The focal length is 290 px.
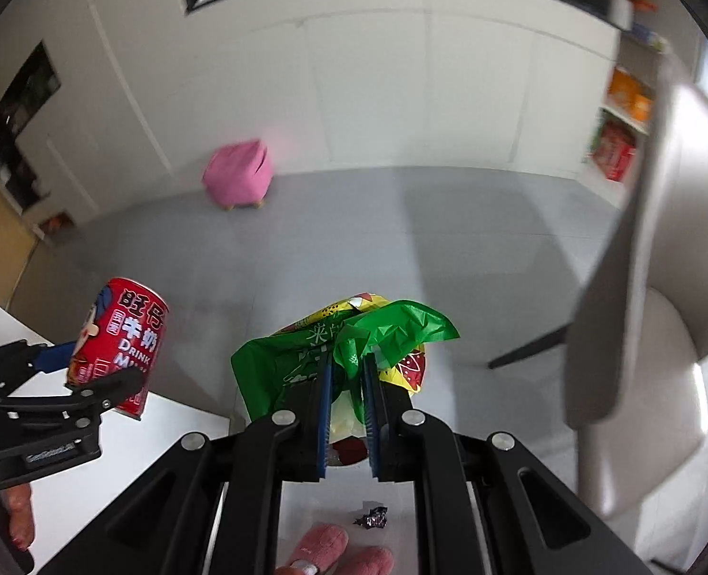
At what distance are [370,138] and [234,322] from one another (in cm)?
92.6

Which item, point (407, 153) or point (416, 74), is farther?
point (407, 153)

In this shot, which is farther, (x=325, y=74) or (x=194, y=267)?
(x=194, y=267)

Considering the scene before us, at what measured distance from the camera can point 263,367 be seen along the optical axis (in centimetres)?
13.3

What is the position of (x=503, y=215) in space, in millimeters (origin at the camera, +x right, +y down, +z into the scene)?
(608, -294, 1055)

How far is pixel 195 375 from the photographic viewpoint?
32.49 inches

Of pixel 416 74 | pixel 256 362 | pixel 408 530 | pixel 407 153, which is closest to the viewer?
pixel 256 362

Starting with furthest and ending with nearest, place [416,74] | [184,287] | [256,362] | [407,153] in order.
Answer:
[407,153] > [184,287] > [416,74] > [256,362]

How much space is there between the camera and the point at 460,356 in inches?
30.98

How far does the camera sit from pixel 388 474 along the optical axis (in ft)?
0.203

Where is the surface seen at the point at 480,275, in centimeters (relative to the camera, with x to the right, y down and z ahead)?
(42.8, -4.0, 92.1)

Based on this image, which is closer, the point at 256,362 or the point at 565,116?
the point at 256,362

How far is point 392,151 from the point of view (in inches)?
47.08

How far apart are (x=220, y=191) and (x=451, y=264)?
3.208ft

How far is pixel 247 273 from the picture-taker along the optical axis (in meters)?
1.019

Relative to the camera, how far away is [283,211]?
3.851ft

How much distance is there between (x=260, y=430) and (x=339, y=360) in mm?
53

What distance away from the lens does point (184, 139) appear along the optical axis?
1.096 meters

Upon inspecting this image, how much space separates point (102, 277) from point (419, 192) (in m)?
1.679

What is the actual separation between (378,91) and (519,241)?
790 mm

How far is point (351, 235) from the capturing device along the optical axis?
3.484 ft

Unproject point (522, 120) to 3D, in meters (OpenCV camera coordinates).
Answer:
(0.733, -0.719, 0.956)

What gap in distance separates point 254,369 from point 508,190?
1.331 metres
